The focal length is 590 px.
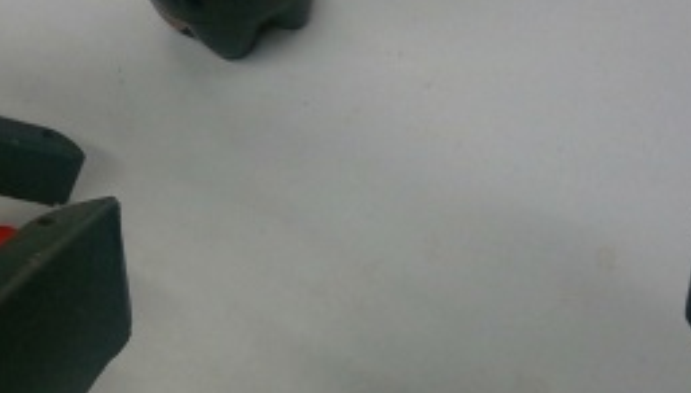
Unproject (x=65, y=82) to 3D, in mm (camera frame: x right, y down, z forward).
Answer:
(-102, -42, 212)

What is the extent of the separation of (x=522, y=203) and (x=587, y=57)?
0.208ft

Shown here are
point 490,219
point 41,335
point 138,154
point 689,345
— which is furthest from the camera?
point 138,154

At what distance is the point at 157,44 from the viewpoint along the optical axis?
218 millimetres

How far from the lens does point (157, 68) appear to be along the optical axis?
0.212 metres

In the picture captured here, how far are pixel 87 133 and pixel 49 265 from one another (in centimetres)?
14.1

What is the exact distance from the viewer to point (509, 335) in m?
0.150

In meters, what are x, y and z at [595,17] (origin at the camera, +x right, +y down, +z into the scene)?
(0.089, -0.064, 0.205)

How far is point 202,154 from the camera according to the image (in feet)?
0.621

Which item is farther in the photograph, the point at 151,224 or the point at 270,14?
the point at 270,14

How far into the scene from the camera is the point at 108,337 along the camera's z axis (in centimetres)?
8.4

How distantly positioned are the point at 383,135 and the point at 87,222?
0.120 metres

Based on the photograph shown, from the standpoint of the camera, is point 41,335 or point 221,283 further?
point 221,283

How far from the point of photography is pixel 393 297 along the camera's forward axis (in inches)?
6.22

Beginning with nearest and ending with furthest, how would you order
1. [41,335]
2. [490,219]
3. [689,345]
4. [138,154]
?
[41,335] → [689,345] → [490,219] → [138,154]

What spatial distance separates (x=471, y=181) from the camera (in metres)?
0.175

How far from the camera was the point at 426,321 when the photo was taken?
0.154 m

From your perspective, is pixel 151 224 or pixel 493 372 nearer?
pixel 493 372

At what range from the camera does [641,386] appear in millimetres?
140

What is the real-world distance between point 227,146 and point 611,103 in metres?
0.124

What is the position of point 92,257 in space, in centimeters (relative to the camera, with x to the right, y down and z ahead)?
(-3.4, 0.8, 7.9)

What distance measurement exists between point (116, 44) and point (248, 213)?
0.316 feet

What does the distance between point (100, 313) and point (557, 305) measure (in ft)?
0.377
